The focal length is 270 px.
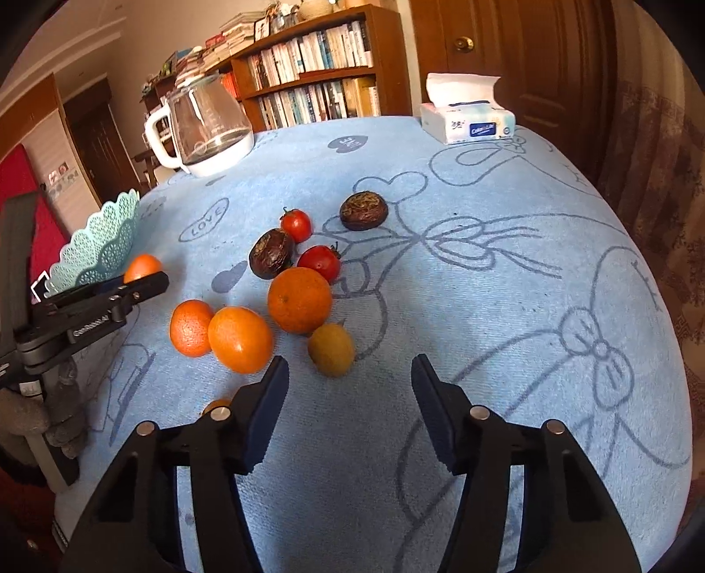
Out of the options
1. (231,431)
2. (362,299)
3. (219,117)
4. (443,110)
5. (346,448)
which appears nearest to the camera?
(231,431)

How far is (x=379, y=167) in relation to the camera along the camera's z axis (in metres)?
0.292

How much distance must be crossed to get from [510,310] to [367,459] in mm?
121

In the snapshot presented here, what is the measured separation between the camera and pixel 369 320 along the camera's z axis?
16.4 centimetres

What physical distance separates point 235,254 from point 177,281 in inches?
2.62

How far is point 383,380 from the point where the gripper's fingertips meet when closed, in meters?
0.022

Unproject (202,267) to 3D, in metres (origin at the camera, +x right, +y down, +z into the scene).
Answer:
(-0.141, -0.021, 0.232)

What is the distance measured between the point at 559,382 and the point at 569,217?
175 millimetres

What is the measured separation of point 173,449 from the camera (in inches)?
2.28

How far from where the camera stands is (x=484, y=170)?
260 millimetres

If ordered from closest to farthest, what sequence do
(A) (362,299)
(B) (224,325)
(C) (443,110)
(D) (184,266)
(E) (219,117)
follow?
1. (B) (224,325)
2. (A) (362,299)
3. (D) (184,266)
4. (C) (443,110)
5. (E) (219,117)

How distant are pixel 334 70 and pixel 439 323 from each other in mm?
1134

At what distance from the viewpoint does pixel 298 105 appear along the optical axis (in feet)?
3.512

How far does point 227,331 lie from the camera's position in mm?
137

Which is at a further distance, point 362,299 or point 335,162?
point 335,162

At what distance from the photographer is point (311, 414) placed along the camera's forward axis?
13.2cm

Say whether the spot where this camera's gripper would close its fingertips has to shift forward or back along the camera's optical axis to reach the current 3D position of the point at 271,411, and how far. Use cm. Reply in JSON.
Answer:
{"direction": "back", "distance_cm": 4.0}

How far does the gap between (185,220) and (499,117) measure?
465 mm

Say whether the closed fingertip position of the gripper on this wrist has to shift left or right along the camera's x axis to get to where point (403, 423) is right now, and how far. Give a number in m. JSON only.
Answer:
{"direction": "right", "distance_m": 0.025}

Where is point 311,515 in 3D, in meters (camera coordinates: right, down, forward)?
(-0.018, 0.106, 0.094)

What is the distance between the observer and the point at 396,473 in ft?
0.343

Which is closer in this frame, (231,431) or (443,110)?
(231,431)

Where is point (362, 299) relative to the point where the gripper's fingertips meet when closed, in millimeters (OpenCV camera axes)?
(7, -30, 46)

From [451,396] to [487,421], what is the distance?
0.67 inches

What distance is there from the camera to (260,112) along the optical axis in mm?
1212

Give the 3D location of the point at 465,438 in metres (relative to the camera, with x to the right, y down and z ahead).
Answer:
(0.034, 0.044, 0.066)

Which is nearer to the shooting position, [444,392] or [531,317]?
[444,392]
